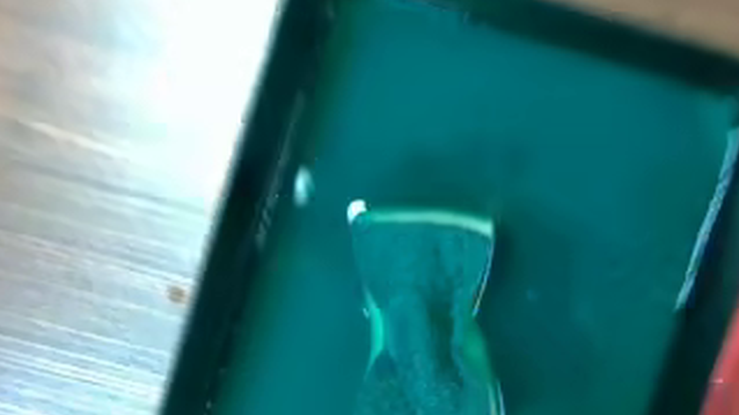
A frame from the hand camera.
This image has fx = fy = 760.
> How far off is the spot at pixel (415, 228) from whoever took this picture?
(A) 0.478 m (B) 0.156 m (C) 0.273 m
C
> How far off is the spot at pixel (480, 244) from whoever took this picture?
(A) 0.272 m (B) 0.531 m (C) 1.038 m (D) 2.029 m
A
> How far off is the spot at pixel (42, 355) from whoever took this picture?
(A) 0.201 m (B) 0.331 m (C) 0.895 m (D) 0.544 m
B
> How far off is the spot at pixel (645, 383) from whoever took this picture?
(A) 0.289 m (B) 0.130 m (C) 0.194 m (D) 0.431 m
A
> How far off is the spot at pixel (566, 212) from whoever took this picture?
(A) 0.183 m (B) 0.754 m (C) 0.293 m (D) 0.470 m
C
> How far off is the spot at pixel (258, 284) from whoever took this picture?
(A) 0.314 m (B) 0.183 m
A
